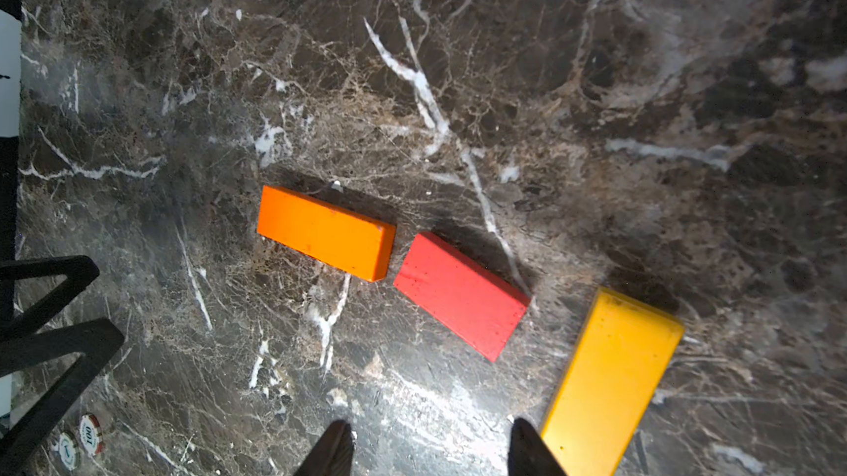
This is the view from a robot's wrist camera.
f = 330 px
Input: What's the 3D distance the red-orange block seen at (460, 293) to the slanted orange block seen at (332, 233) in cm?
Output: 7.8 cm
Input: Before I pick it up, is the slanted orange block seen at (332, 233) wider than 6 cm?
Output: No
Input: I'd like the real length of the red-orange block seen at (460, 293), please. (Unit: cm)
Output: 5.9 cm
